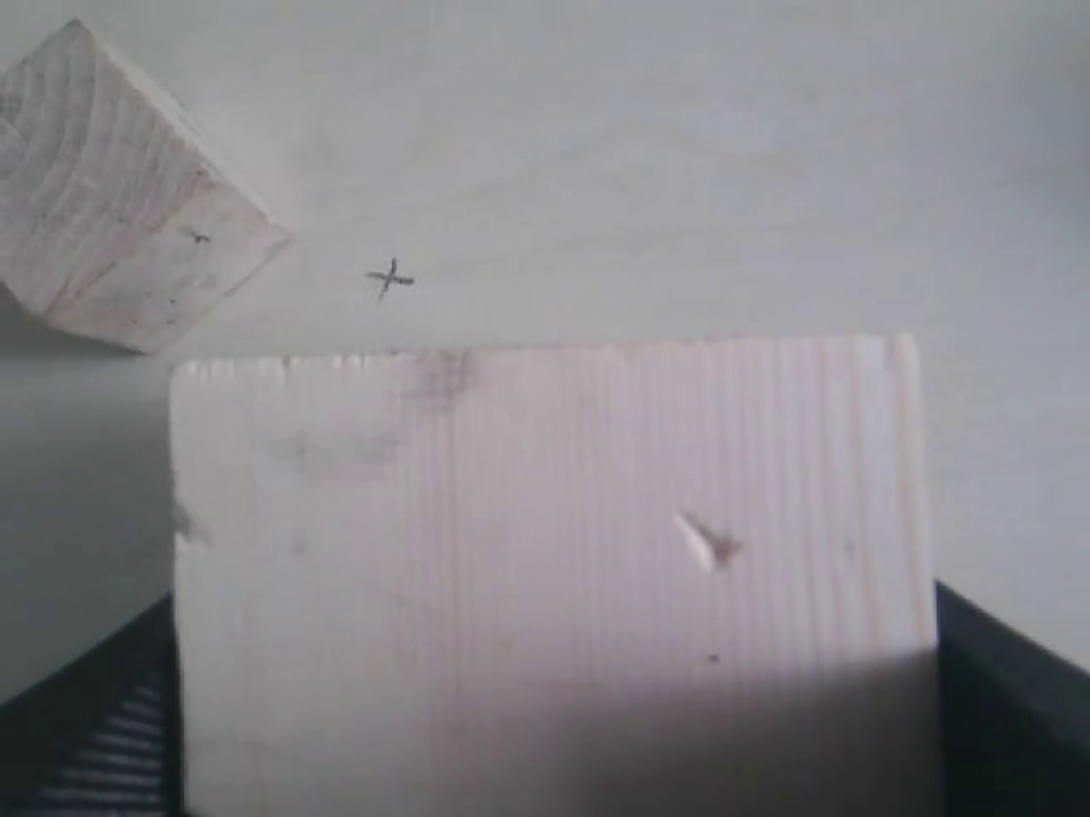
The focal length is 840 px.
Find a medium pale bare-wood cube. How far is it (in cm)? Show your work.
Pixel: (569, 582)
Edge pixels: (175, 592), (930, 576)
Span in pixels = √((930 − 175)² + (592 − 576)²) = 755 px
Real span ≈ 6.9 cm
Depth = focal length × real span / span in pixels = 840 × 6.9 / 755 = 7.7 cm
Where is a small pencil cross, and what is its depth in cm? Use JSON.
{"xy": [392, 276], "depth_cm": 18.2}
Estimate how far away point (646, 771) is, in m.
0.066
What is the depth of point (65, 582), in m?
0.177
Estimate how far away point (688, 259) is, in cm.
18.0
